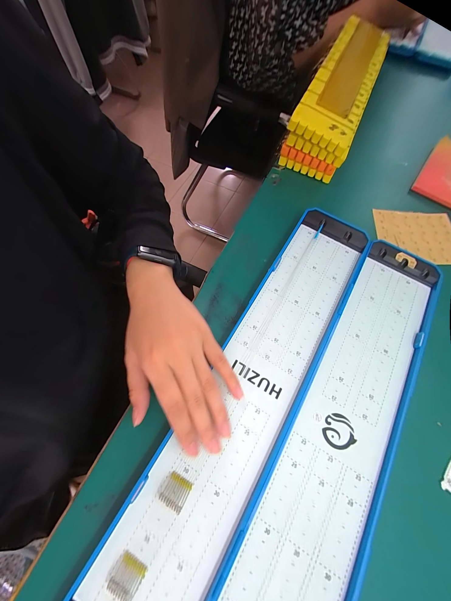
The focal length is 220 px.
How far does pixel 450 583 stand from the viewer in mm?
176

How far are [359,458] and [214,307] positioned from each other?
0.632 ft

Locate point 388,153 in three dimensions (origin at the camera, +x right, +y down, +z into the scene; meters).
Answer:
(0.463, -0.418, 0.623)

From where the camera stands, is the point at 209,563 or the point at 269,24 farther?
the point at 269,24

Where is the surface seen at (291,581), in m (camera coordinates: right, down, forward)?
(0.050, 0.211, 0.164)

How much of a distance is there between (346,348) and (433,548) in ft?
0.564

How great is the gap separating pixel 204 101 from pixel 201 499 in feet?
2.638

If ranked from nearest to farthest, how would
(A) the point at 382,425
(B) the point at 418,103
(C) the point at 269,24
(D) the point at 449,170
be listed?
1. (A) the point at 382,425
2. (D) the point at 449,170
3. (C) the point at 269,24
4. (B) the point at 418,103

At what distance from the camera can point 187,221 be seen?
1159mm

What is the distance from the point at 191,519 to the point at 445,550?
0.212 meters

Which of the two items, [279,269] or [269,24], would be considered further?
[269,24]

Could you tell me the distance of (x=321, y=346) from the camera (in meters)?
0.228

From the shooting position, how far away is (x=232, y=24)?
1.955ft

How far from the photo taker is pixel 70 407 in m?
0.202

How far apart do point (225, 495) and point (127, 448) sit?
0.304 ft

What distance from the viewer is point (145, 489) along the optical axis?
0.585 ft

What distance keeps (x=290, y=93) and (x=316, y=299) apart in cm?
57.4

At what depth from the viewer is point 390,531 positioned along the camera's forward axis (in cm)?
19.7

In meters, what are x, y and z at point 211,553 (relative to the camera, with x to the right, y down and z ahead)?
(-0.011, 0.194, 0.168)

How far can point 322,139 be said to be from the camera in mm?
279

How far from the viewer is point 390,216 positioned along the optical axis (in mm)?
301

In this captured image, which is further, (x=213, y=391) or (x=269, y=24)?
(x=269, y=24)

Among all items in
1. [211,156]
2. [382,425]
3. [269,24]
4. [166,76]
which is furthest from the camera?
[211,156]
